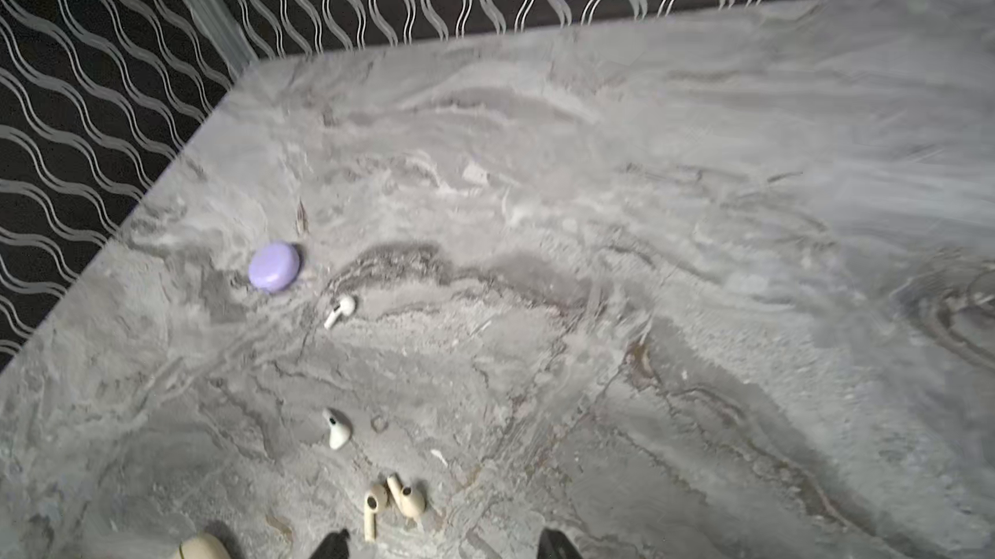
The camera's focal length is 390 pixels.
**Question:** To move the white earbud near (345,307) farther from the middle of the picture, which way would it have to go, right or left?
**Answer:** Left.

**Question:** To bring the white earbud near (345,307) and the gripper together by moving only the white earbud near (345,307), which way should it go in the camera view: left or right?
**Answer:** Right.

